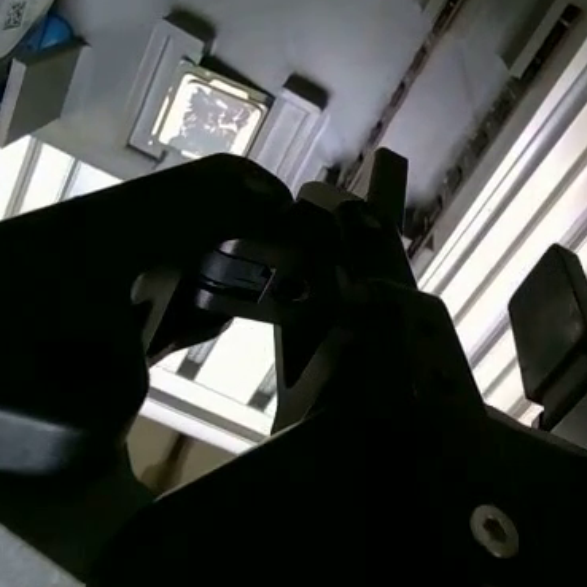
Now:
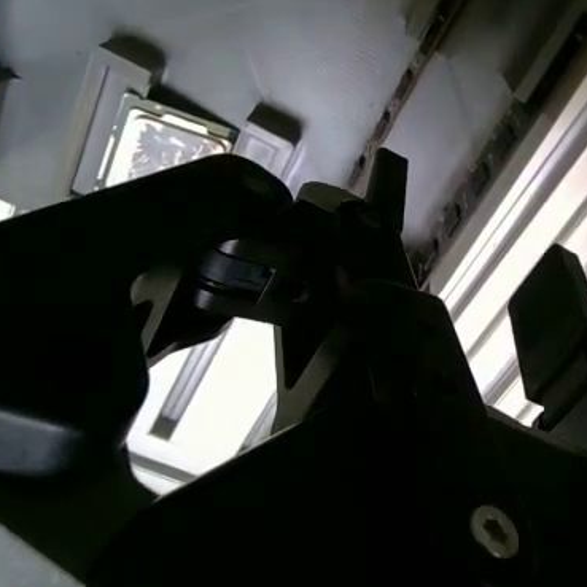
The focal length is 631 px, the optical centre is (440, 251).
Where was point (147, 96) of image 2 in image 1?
[199, 63]
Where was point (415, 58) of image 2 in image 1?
[429, 37]
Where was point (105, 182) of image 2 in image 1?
[158, 138]
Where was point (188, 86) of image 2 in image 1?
[232, 57]
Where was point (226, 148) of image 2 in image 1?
[263, 112]
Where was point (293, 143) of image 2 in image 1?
[321, 109]
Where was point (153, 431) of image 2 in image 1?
[179, 372]
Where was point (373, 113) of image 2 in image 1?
[389, 85]
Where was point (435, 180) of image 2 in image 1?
[440, 147]
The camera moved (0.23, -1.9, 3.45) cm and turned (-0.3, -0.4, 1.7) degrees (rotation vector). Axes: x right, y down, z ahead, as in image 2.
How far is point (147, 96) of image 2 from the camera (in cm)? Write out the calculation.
In image 1: (199, 63)
Lens distortion: small
Without the rotation = (199, 63) rotated by (0.3, 0.4, -1.7) degrees = (198, 67)
Shift in x = 198 − 147 = 51 px
Pixels from centre = 198 − 440 = -242 px
Depth = (focal length × move right − pixels from centre × move ahead) ÷ shift = (631 × 0.23 − (-242) × 3.45) ÷ 51 = (145.13 − (-834.9)) ÷ 51 = 980.03 ÷ 51 = 19.2 cm
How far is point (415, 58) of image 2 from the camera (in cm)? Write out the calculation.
In image 1: (429, 37)
Lens distortion: small
Without the rotation = (429, 37) rotated by (0.3, 0.4, -1.7) degrees = (427, 34)
Shift in y = 34 − 58 = -24 px
Pixels from centre = 34 − 251 = -217 px
Depth = (focal length × move down − pixels from centre × move ahead) ÷ shift = (631 × (-1.9) − (-217) × 3.45) ÷ (-24) = (-1198.9 − (-748.65)) ÷ (-24) = -450.25 ÷ (-24) = 18.8 cm
